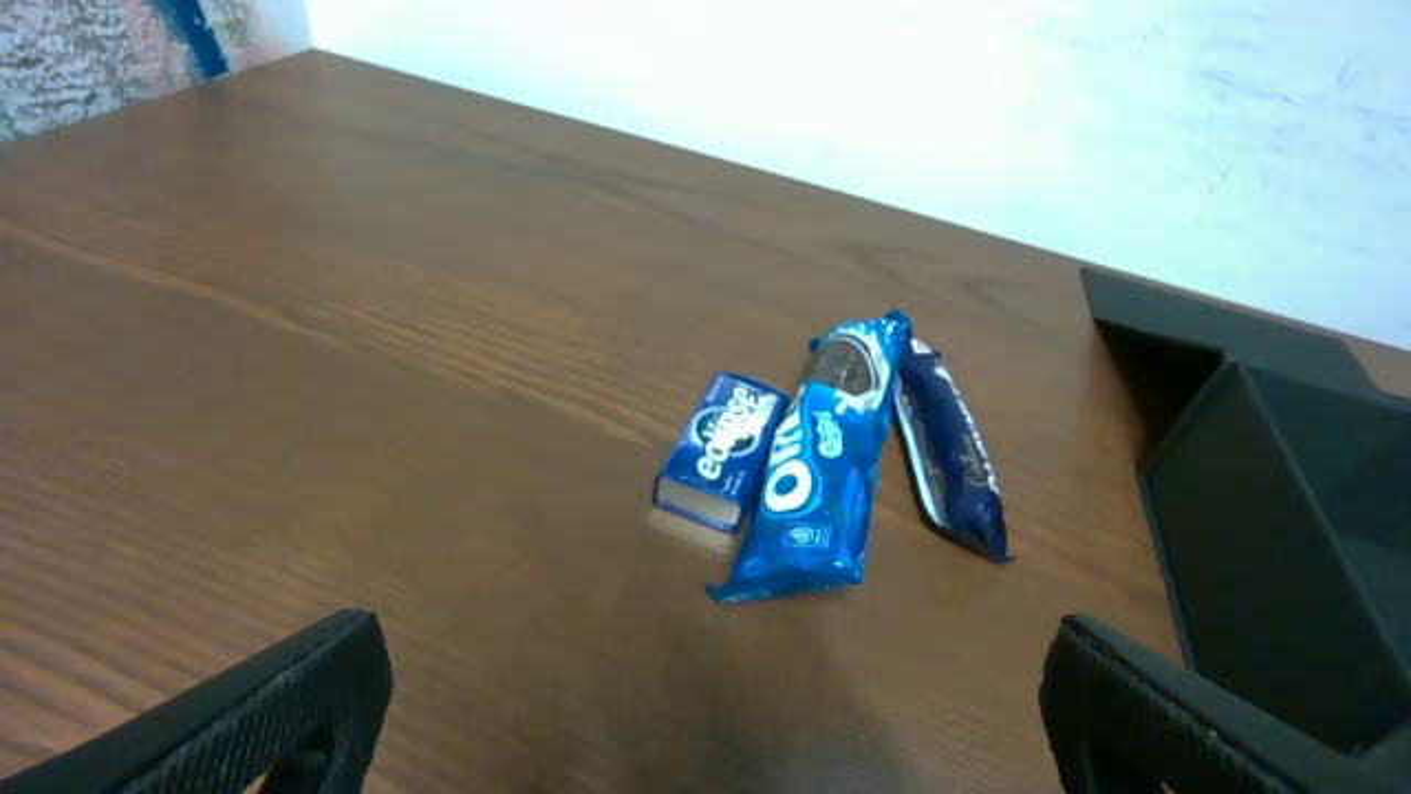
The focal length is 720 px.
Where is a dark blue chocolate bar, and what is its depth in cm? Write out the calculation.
Position in the image: (949, 462)
Opposite edges: (909, 466), (982, 442)
Size in pixels = sqrt((982 - 909)^2 + (466 - 442)^2) = 77 px
True size ≈ 3.5 cm
Depth = focal length * true size / size in pixels = 720 * 3.5 / 77 = 32.7 cm
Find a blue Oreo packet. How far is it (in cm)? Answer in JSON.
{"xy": [801, 554], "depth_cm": 26.2}
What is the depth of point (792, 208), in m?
0.558
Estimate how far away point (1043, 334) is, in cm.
47.6
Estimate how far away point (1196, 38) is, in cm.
50.8
